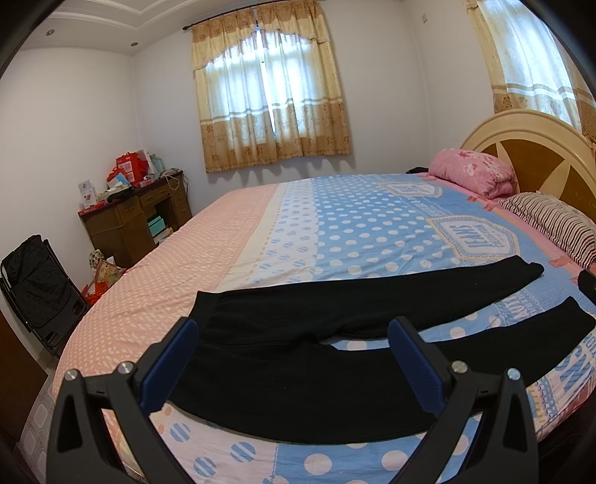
Estimate how far from the lens the spot at pixel (97, 282) is. Report lengths in centimeters. Roughly is fine.
141 cm
Estimate how far from the lens the spot at pixel (237, 352) is. Report lengths in centimeters. Roughly is fine.
33 cm
Estimate how far from the lens the spot at pixel (461, 113) is. Report lengths in centimeters. Roughly is fine.
123 cm
Estimate how far from the lens the spot at pixel (398, 288) is. Report lengths in centimeters. Roughly is fine.
42 cm
Estimate how far from the lens the spot at pixel (272, 91) is. Report lengths in centimeters. Roughly is fine.
185 cm
Estimate how far from the lens the spot at pixel (189, 314) is. Report lengths in centimeters. Roughly is fine.
43 cm
Any idea how far the spot at pixel (189, 314) is from the spot at pixel (272, 91) (centimeters)? Roughly is fine.
225 cm
